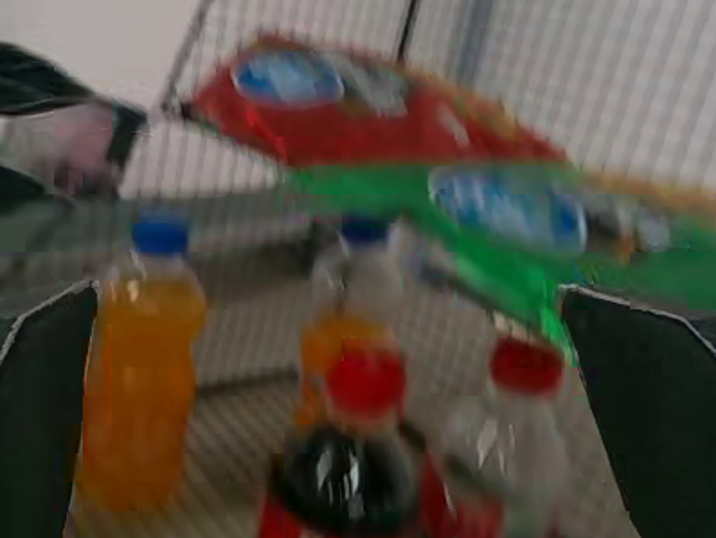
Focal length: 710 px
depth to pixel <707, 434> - 7.7 centimeters.
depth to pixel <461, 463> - 31.3 centimeters.
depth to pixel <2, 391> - 6.6 centimeters.
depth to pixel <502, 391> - 30.1 centimeters.
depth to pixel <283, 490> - 28.0 centimeters.
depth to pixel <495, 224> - 22.6 centimeters.
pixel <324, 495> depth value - 27.3 centimeters.
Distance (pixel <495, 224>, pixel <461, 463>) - 13.0 centimeters.
